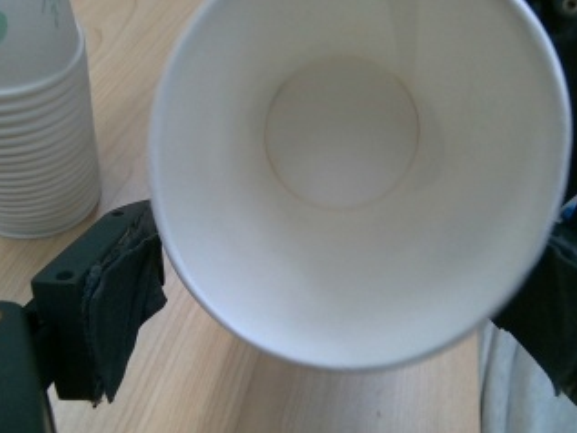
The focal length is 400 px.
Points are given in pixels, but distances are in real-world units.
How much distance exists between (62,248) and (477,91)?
216 mm

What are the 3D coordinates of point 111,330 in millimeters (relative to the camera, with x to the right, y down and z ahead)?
(-33, 21, 73)

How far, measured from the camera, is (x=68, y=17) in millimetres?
151

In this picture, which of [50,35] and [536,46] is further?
[50,35]

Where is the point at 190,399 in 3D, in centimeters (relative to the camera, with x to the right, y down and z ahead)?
(-4.9, 9.1, 19.5)

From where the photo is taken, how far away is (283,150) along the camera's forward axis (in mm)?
117

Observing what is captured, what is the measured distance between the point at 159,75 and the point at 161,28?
68 mm

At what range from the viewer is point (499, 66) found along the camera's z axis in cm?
8.0

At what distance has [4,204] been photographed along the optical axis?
0.614 ft

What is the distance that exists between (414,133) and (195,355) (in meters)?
0.16

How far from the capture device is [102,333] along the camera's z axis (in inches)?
2.74

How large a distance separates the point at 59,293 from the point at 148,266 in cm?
2.3

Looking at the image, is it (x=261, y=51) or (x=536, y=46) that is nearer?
(x=536, y=46)

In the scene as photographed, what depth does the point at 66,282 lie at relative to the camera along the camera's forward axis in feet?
0.21

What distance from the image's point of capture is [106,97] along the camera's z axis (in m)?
0.29

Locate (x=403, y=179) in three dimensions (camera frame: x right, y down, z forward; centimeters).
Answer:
(3.3, -1.1, 11.5)

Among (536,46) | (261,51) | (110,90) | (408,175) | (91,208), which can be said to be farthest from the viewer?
(110,90)

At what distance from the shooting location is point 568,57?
0.565 ft

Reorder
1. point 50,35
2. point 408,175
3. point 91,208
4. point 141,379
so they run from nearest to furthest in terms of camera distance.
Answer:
point 408,175 < point 50,35 < point 141,379 < point 91,208

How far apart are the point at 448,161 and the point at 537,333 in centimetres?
4.2

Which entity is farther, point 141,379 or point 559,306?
point 141,379

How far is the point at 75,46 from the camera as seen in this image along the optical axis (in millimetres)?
159

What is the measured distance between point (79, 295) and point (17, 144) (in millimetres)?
131
